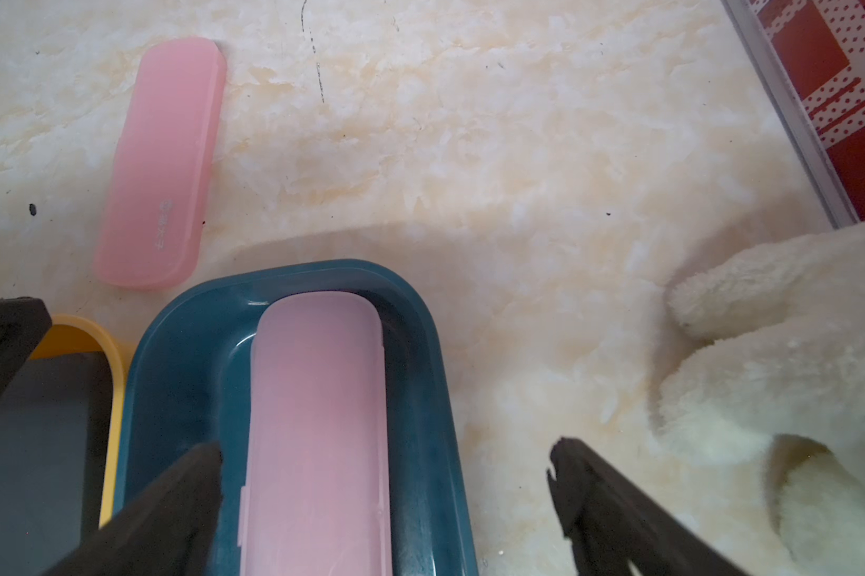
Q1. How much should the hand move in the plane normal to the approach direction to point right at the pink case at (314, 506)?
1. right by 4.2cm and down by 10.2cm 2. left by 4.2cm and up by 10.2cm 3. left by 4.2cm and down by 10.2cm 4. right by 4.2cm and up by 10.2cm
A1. 3

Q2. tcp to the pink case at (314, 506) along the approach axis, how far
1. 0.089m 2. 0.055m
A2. 2

